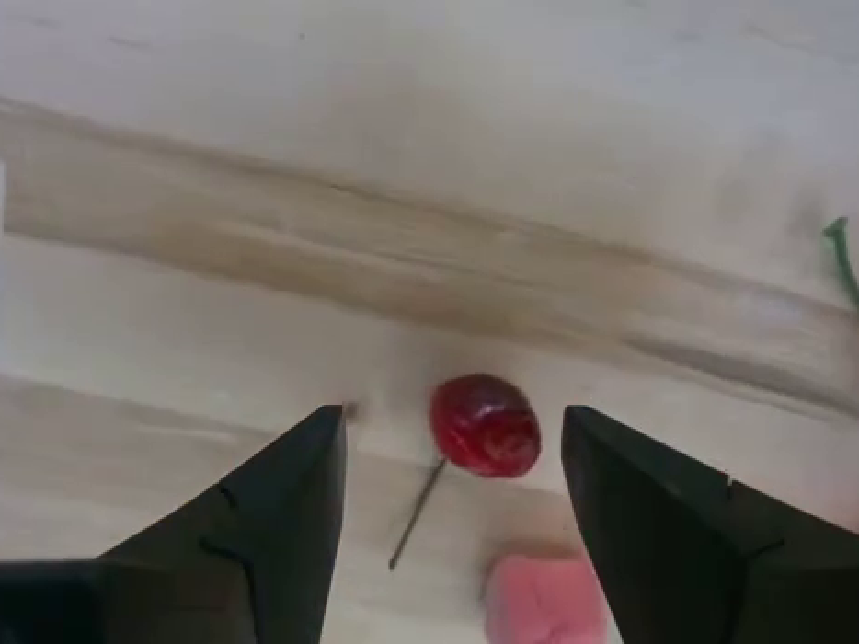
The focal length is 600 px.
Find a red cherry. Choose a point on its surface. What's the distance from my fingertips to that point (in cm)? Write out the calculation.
Where the fingertips would meet: pixel (469, 430), depth: about 10.9 cm
Red cherry: pixel (482, 420), depth: about 11.6 cm
Ahead = object depth - fingertip depth = 11.6 - 10.9 = 0.7 cm
Right of the fingertips: about 0.3 cm
Down from the fingertips: about -0.1 cm
Total distance = sqrt(ahead^2 + right^2 + down^2) = sqrt(0.7^2 + 0.3^2 + (-0.1)^2) = 0.8 cm
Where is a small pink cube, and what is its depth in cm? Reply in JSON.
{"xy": [545, 597], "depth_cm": 13.5}
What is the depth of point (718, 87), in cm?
10.9
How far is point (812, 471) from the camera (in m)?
0.141
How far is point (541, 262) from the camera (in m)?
0.119
